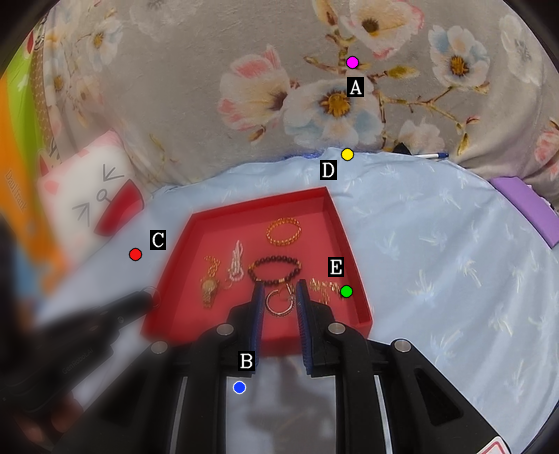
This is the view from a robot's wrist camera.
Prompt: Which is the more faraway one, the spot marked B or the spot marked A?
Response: spot marked A

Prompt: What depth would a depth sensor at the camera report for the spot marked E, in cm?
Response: 23.5

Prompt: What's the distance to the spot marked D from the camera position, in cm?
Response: 43.5

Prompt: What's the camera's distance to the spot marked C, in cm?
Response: 39.9

